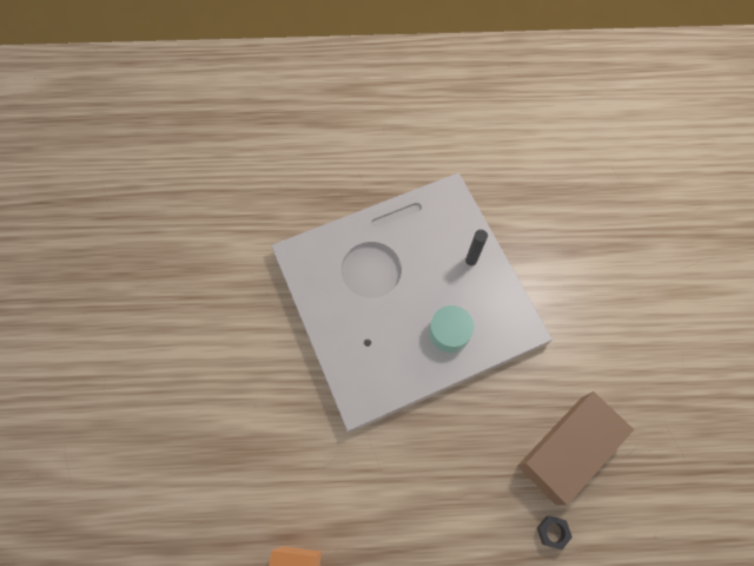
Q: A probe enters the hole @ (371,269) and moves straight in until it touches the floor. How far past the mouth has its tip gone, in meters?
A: Approx. 0.007m.
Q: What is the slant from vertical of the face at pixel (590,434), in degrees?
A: Approx. 90 degrees.
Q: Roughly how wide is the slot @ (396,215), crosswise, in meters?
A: Approx. 0.008m.
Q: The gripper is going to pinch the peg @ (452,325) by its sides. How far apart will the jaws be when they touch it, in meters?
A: Approx. 0.031m.
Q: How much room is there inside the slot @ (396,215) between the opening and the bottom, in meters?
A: Approx. 0.004m.
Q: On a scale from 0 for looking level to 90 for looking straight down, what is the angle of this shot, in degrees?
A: Approx. 69 degrees.
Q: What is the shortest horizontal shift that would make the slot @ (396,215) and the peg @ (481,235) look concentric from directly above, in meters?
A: Approx. 0.071m.
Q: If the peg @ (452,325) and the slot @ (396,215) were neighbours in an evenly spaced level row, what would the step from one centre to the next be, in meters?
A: Approx. 0.106m.
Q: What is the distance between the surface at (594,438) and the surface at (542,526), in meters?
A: Approx. 0.070m.
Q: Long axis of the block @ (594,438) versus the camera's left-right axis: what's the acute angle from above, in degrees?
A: Approx. 43 degrees.
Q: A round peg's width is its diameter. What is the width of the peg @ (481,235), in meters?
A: Approx. 0.010m.
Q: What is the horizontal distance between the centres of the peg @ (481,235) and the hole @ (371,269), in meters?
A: Approx. 0.079m.
